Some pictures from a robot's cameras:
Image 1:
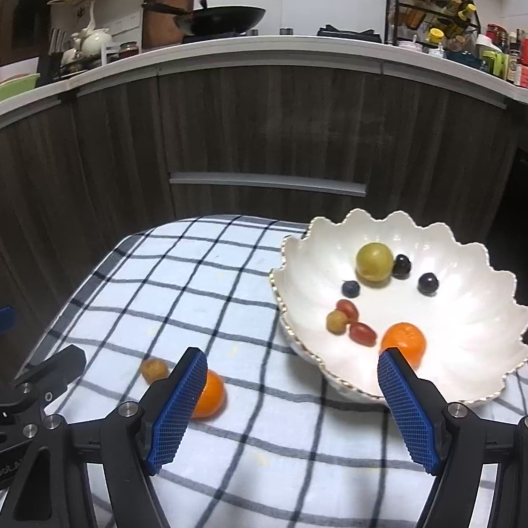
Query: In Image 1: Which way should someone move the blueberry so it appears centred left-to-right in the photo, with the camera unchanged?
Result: left
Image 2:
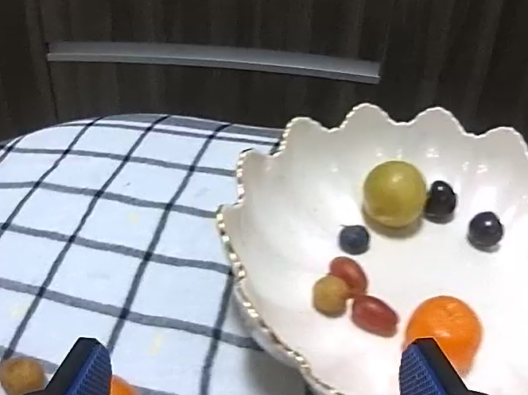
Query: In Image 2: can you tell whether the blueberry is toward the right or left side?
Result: right
